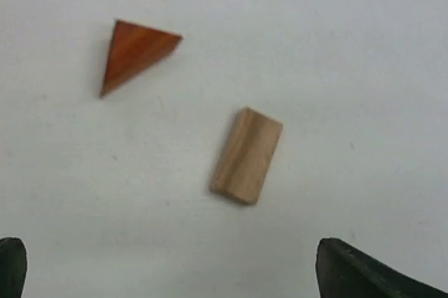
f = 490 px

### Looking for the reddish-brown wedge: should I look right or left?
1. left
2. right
1

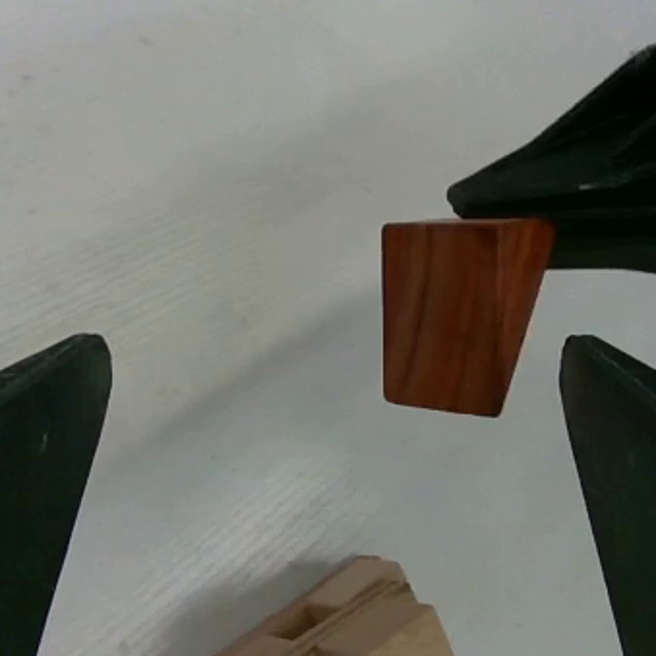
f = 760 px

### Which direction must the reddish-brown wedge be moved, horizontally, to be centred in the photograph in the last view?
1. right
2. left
2

